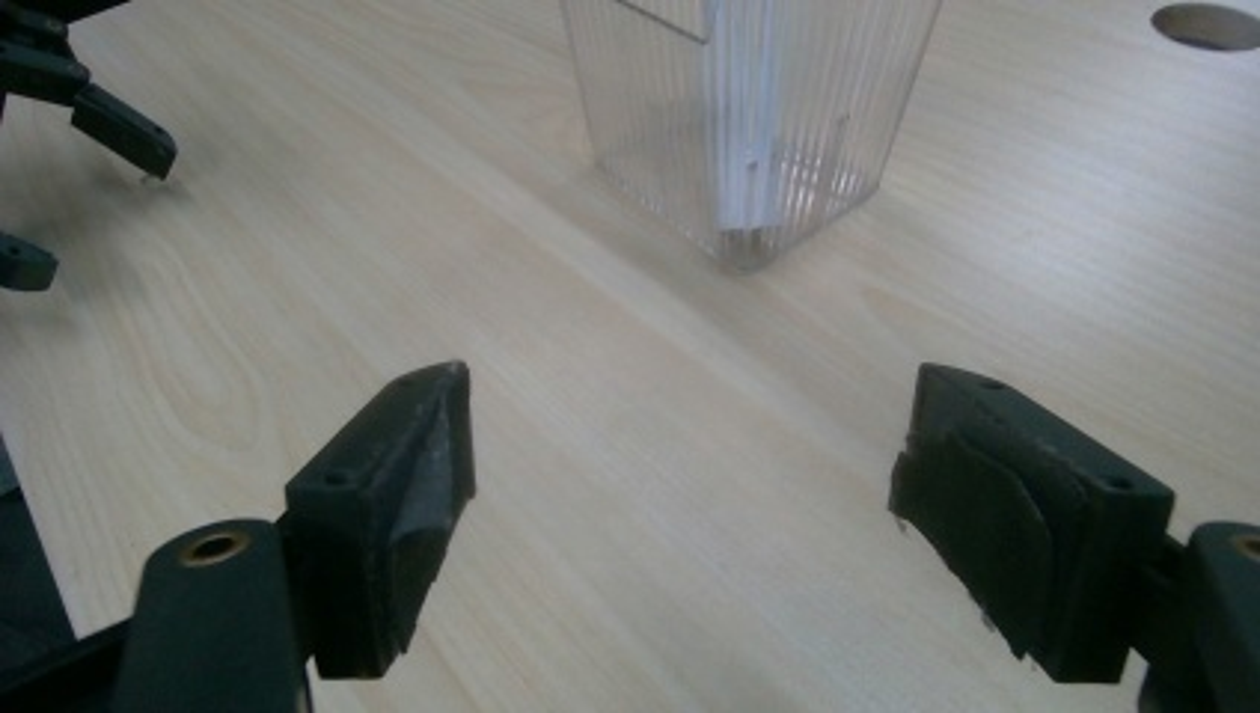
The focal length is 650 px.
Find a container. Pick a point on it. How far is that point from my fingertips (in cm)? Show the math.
Where the fingertips would meet: pixel (680, 393), depth ≈ 11.2 cm
Container: pixel (747, 93), depth ≈ 18.1 cm
Ahead = object depth − fingertip depth = 18.1 − 11.2 = 6.9 cm
Right of the fingertips ≈ 2.4 cm
Down from the fingertips ≈ -8.0 cm
Straight-line distance = √(ahead² + right² + down²) = √(6.9² + 2.4² + (-8.0)²) = 10.8 cm
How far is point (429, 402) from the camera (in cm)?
8.4
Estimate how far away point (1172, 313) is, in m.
0.216
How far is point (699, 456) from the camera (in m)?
0.200
